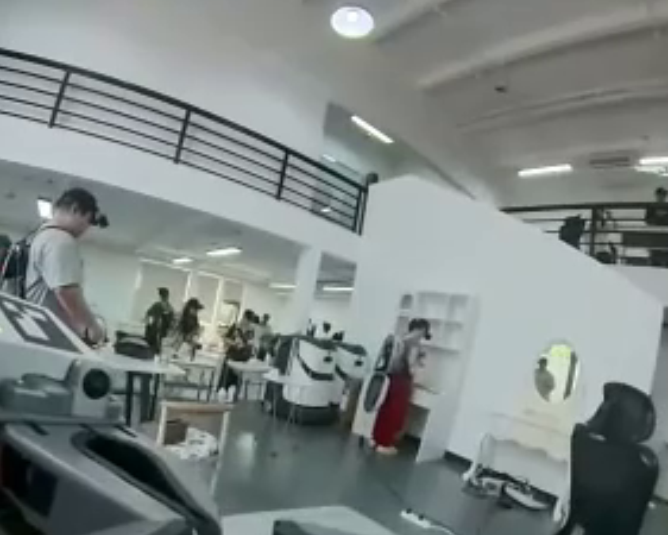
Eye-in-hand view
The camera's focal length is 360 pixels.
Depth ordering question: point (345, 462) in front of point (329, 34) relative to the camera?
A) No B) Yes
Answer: B
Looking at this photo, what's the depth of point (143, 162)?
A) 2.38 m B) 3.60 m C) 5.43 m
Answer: B
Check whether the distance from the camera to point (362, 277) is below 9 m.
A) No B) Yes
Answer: B
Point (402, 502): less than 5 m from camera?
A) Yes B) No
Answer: A
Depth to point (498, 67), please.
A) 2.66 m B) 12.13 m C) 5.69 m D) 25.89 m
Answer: C
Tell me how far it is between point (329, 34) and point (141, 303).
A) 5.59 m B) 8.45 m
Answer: A
